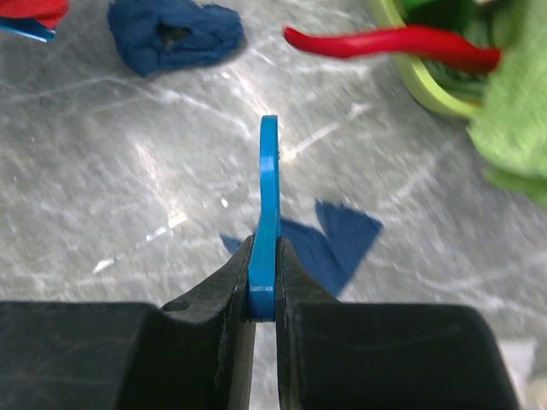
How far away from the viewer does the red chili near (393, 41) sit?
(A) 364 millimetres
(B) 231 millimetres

(B)

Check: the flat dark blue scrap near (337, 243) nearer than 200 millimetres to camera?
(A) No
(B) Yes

(A)

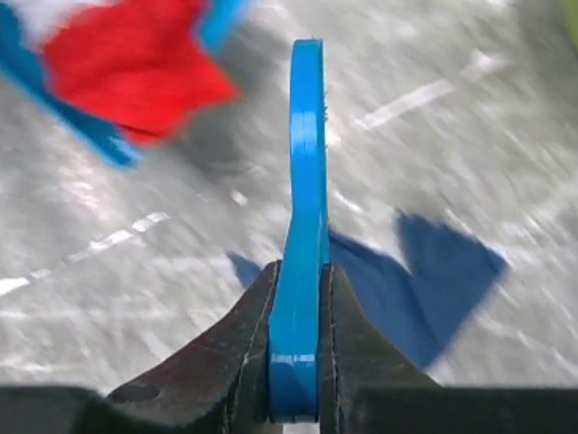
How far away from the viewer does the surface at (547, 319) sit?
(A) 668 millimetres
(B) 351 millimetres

(B)

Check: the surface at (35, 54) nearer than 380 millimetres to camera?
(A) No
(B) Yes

(B)

